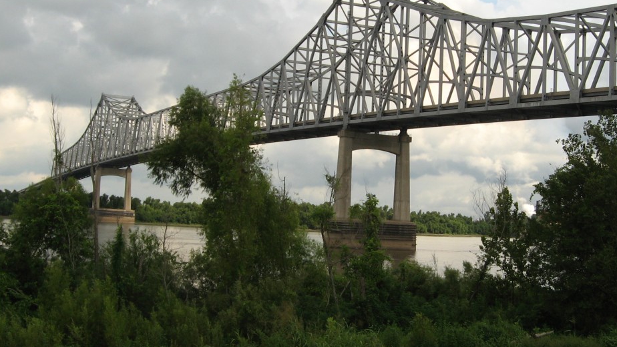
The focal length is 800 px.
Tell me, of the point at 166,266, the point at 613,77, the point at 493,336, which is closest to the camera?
the point at 493,336

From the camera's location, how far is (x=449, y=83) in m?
57.8

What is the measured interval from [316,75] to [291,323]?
190 ft

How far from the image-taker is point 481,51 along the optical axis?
182ft

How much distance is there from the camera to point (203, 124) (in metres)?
27.1

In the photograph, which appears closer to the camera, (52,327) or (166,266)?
(52,327)

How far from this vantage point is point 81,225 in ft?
95.6

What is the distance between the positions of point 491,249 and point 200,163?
10.2m

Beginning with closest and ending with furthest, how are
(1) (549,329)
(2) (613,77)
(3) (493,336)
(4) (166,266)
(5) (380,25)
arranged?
(3) (493,336) → (1) (549,329) → (4) (166,266) → (2) (613,77) → (5) (380,25)

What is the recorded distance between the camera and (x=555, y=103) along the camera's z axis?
45815 millimetres

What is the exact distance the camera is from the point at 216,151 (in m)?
27.2

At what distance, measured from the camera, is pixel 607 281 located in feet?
68.4

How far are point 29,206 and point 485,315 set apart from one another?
16.4m

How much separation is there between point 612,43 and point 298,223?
2679cm

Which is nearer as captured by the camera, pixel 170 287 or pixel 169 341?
pixel 169 341

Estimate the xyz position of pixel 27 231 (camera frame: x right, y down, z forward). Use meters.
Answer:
(-9.86, 2.04, 28.33)

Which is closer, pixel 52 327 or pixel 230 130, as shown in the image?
pixel 52 327

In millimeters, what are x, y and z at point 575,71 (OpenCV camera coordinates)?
(15348, -5878, 45441)

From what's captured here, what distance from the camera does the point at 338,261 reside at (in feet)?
90.6

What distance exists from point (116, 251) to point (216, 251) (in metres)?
3.37

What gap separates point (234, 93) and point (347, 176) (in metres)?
34.4

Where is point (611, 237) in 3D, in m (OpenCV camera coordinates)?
(7.96, 1.69, 20.97)

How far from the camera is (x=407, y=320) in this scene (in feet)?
82.4
